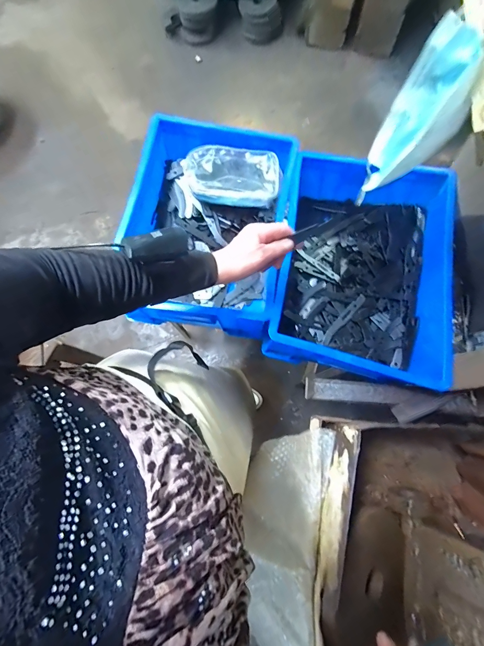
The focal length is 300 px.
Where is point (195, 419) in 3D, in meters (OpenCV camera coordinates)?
(-0.054, 0.111, 0.354)

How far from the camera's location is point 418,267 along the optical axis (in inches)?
23.99

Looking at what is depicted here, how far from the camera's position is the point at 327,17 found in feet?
5.00

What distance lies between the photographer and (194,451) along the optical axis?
8.78 inches

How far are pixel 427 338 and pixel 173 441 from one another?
1.702 feet

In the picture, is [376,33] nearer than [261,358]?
No

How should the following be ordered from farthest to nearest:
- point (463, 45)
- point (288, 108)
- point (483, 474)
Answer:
point (288, 108)
point (483, 474)
point (463, 45)

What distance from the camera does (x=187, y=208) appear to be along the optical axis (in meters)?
0.68

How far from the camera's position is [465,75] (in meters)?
0.28

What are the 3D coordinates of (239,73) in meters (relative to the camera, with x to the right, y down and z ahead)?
(-0.014, -1.485, 1.813)

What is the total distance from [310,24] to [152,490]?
218.1 centimetres

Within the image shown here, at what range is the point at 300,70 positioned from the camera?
5.625 feet

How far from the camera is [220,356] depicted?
4.194 ft

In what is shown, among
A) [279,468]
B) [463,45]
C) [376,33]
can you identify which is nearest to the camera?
[463,45]

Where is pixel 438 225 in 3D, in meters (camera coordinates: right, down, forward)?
(0.388, -0.193, 0.603)

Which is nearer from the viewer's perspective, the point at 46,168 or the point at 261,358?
the point at 261,358

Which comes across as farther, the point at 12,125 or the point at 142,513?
the point at 12,125

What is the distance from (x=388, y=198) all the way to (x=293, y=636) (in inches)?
31.13

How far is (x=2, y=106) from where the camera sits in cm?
157.0

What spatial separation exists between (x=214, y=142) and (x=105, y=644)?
2.432 feet

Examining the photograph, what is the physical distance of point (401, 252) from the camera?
628 millimetres

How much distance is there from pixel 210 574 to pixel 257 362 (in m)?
1.07

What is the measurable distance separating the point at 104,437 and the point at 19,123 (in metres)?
2.04
